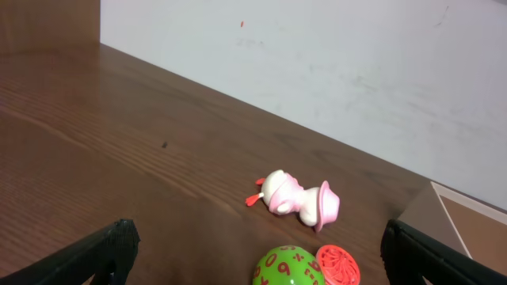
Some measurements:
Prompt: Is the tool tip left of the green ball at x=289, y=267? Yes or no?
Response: yes

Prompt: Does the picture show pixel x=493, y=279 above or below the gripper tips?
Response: below

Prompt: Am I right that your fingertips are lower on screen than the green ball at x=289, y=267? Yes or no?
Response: no

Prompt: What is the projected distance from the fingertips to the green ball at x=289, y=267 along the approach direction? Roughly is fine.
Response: 0.08 m

